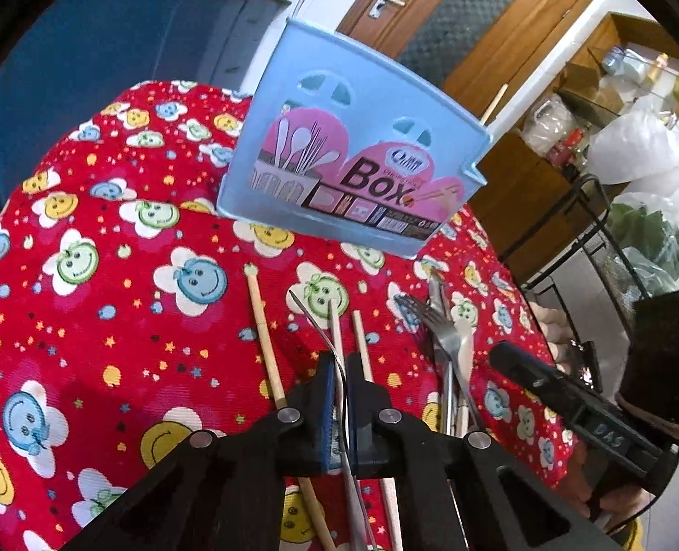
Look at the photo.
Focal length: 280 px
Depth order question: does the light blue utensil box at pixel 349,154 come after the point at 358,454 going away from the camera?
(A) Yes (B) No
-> A
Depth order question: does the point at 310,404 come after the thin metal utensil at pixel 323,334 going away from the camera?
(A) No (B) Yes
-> A
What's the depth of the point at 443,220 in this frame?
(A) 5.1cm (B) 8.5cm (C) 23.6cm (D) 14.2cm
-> C
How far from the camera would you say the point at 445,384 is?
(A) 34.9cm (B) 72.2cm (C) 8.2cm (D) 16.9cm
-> D
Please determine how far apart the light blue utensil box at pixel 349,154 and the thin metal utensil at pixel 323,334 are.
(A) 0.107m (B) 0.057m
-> A
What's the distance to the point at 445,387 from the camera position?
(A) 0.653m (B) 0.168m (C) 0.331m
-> B
